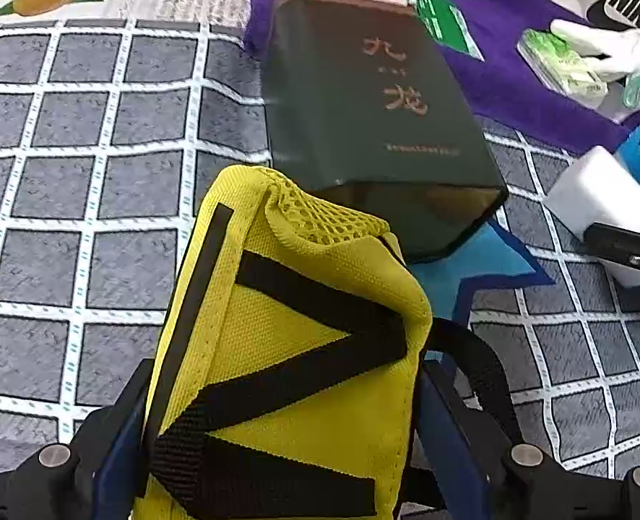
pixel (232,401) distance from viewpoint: 9.4 cm
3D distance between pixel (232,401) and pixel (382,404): 3.8 cm
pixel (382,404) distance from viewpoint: 10.8 cm
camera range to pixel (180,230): 17.7 cm
